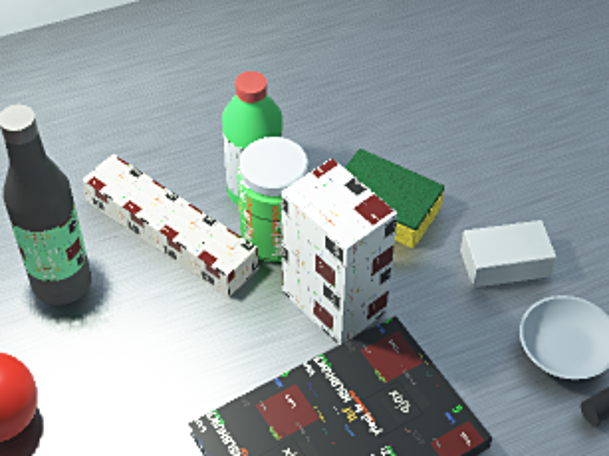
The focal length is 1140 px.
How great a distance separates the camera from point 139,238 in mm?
1172

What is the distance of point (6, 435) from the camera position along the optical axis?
3.255ft

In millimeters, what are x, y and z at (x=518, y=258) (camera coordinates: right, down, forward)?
(210, 30, 1118)

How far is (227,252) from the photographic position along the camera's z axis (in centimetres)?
111.6

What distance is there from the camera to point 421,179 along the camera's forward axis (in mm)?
1178

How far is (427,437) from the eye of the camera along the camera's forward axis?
3.314 feet

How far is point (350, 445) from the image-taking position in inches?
39.56

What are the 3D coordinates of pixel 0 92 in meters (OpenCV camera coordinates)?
(-0.343, -0.153, 1.301)

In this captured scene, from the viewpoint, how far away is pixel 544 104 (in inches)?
51.11

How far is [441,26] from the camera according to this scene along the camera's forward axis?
1377 millimetres

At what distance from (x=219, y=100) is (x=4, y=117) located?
0.376 meters
